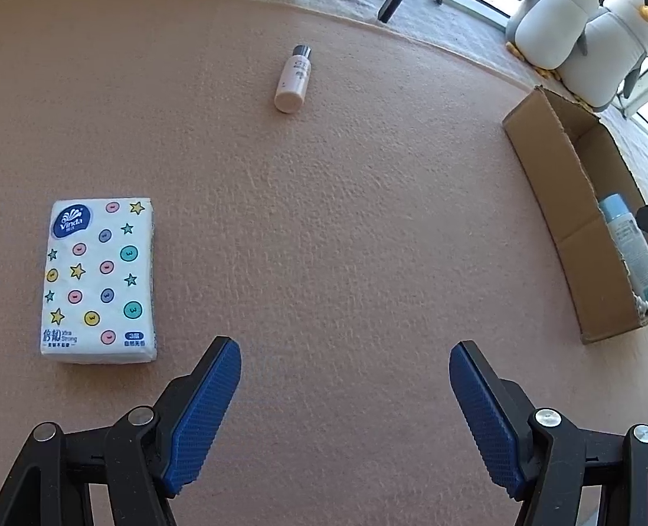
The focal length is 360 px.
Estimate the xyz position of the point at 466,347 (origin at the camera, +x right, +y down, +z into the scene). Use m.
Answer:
(0.042, 0.025, 0.100)

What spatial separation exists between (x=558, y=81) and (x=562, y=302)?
1.826 ft

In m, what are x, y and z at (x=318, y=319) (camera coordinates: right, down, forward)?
(-0.003, 0.033, 0.211)

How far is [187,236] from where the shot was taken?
0.662 ft

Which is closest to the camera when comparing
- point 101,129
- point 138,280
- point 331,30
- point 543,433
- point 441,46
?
point 543,433

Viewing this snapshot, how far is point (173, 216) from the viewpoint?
0.203 metres

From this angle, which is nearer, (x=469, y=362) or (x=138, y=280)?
(x=469, y=362)

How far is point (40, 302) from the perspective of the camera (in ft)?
0.514

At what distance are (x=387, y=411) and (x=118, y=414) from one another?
0.495 ft

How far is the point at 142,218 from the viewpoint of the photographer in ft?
0.547

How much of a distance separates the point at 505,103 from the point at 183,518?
528mm

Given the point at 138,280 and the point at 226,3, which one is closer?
the point at 138,280

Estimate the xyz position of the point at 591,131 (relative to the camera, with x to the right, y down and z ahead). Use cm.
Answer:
(38.4, -18.7, 39.6)

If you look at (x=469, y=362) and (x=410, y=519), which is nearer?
(x=469, y=362)

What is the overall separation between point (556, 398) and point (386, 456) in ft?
0.565

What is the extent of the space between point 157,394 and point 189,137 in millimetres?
164

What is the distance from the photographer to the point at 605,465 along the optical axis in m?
0.054

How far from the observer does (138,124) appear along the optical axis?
0.216 metres

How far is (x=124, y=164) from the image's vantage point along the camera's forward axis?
203 millimetres

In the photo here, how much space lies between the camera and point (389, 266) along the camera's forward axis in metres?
0.242

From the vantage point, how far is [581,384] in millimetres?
267

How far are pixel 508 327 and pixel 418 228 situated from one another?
10.8 centimetres

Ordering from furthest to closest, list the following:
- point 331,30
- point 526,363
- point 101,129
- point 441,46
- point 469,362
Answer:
point 441,46, point 331,30, point 526,363, point 101,129, point 469,362
